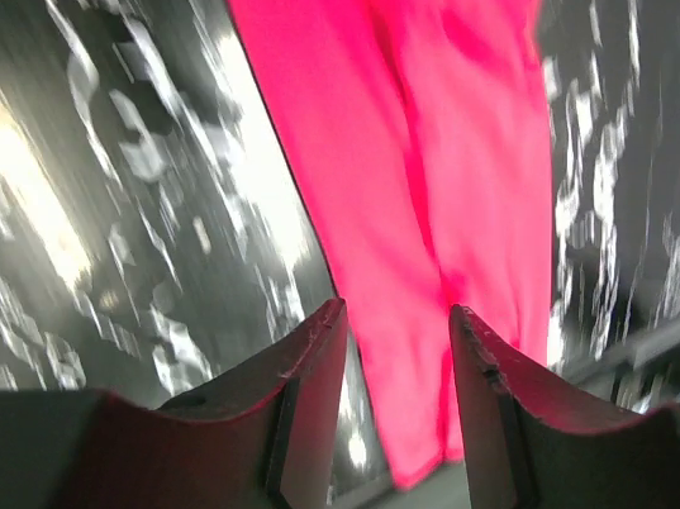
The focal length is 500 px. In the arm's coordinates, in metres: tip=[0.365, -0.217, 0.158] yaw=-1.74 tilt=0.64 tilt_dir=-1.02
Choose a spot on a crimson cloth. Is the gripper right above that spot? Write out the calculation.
Crimson cloth: at (393, 55)
Where the gripper would land: (267, 177)
Error right in the picture: about 0.069 m
Error up in the picture: about 0.060 m
Picture right, in the arm's axes = (cos(yaw), sin(yaw)) = (cos(-1.74), sin(-1.74)) = (-0.168, -0.986)
Picture up, in the arm's axes = (-sin(yaw), cos(yaw)) = (0.986, -0.168)
Move = error right * picture right + error up * picture up = 0.069 * (-0.168, -0.986) + 0.060 * (0.986, -0.168) = (0.048, -0.078) m
New position = tip + move = (0.365, -0.217) + (0.048, -0.078) = (0.413, -0.295) m
Distance to move = sqrt(0.048^2 + (-0.078)^2) = 0.092 m
Lined up (within 0.02 m)? 0.092 >= 0.02, so no
